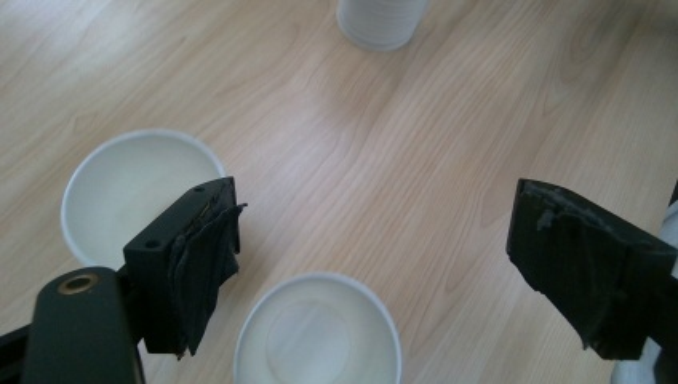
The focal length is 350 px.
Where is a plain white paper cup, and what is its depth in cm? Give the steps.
Position in the image: (378, 23)
Edges: (339, 25), (416, 25)
Size in pixels = 416 − 339 = 77 px
True size ≈ 6.5 cm
Distance = focal length × true size ÷ size in pixels = 350 × 6.5 ÷ 77 = 29.5 cm
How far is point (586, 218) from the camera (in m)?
0.074
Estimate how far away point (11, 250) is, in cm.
21.5
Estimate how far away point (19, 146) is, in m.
0.236
